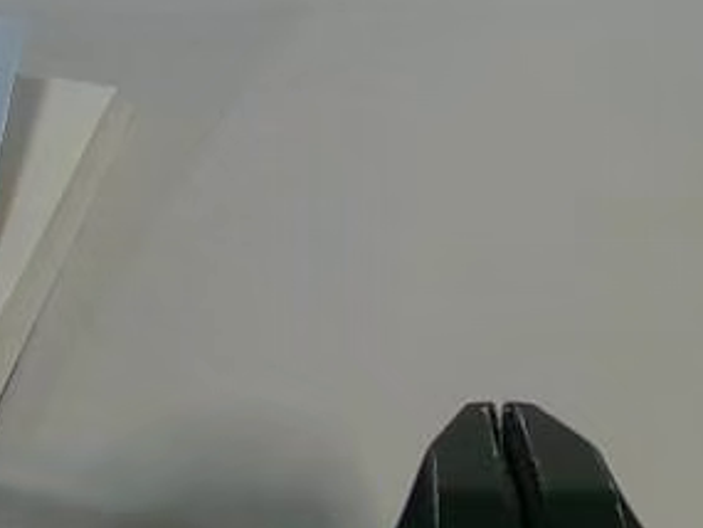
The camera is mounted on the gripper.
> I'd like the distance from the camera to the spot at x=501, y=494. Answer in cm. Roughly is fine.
About 8 cm.
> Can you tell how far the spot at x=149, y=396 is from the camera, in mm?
Somewhere near 314 mm.
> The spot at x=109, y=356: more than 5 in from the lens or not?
Yes.
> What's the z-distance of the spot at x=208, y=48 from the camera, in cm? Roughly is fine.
38 cm, roughly.
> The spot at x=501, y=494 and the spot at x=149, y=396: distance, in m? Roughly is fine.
Around 0.24 m, point to point.
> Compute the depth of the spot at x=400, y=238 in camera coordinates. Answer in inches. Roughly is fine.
Looks like 13 in.
